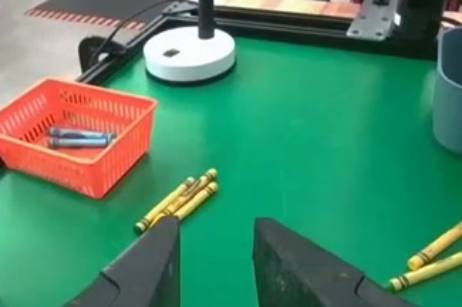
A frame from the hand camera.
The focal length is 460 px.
**Question:** Considering only the blue crayon at 56,131 and the yellow crayon at 422,257, is the blue crayon at 56,131 in the background or the foreground?
**Answer:** The background

**Question:** If the blue crayon at 56,131 were pushed sideways toward the image's nearest edge, would it go left or right?
**Answer:** Left

**Question:** Seen from the wrist camera, if a straight sideways move brings the gripper against the blue crayon at 56,131, which side of the blue crayon at 56,131, left or right, gets touched?
**Answer:** Right

**Question:** With y measured downward from the top of the image, whose center has the higher y number, the blue crayon at 56,131 or the yellow crayon at 422,257?
**Answer:** The yellow crayon

